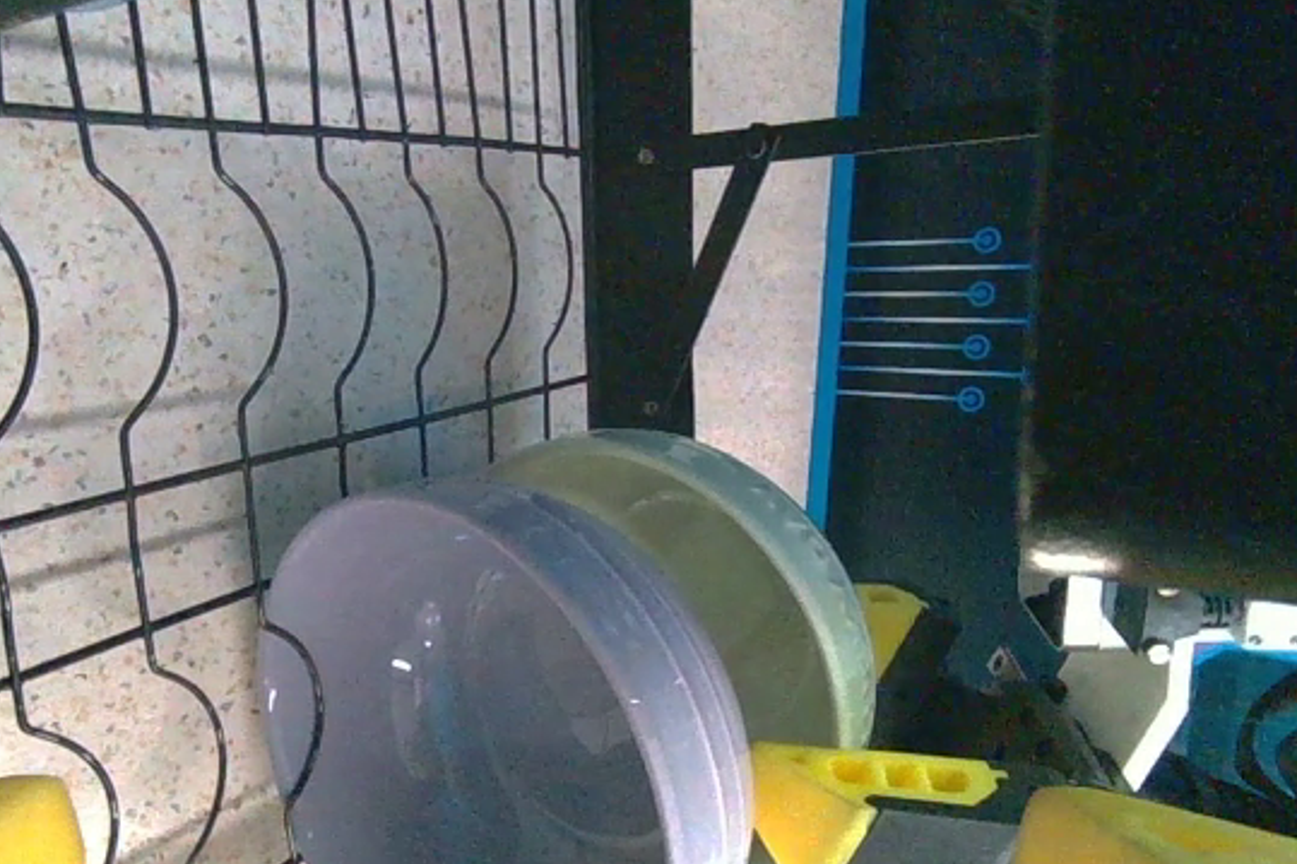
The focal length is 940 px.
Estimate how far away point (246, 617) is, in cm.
29.6
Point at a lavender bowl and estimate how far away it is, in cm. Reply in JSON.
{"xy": [482, 780], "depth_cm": 29.7}
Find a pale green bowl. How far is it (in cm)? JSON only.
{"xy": [783, 600], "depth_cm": 26.2}
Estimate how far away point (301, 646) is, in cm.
28.5
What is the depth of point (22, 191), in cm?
22.8
